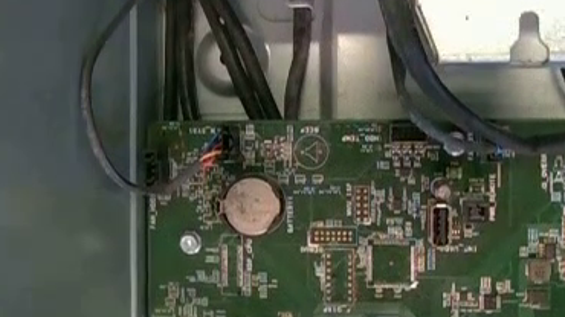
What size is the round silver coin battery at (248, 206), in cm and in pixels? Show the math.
True size ~ 2.2 cm
Edge pixels: (222, 206), (283, 206)
Size in pixels = 283 - 222 = 61 px
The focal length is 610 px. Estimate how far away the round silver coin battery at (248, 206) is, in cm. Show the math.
Distance = focal length * true size / size in pixels = 610 * 2.2 / 61 = 22.0 cm
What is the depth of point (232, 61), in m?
0.23
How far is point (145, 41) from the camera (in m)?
0.22
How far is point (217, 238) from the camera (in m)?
0.22
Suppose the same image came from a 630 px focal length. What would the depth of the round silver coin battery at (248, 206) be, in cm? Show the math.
Distance = focal length * true size / size in pixels = 630 * 2.2 / 61 = 22.7 cm
